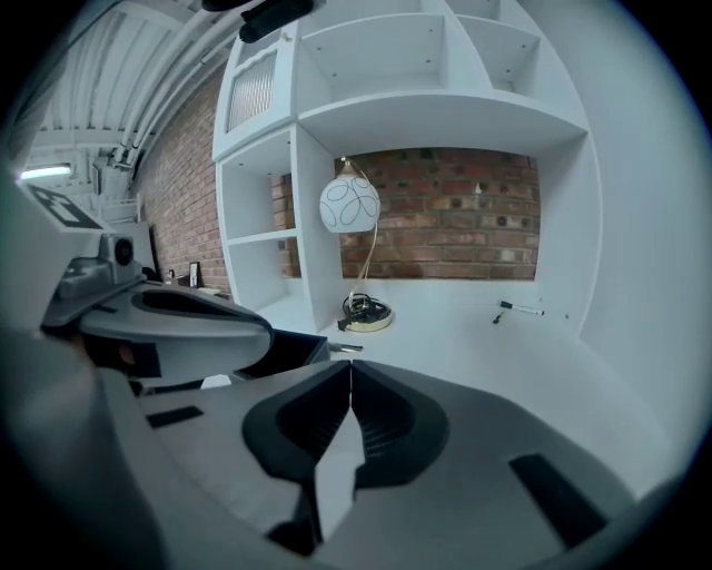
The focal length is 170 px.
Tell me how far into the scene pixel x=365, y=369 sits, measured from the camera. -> approximately 9.4 centimeters
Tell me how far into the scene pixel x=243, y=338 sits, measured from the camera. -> approximately 7.8 centimeters
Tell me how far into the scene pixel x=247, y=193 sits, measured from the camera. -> approximately 46.0 centimeters
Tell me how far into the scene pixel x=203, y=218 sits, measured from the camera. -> approximately 85.0 centimeters
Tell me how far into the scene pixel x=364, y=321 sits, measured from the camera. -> approximately 38.9 centimeters
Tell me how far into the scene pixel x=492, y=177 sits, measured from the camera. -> approximately 42.4 centimeters
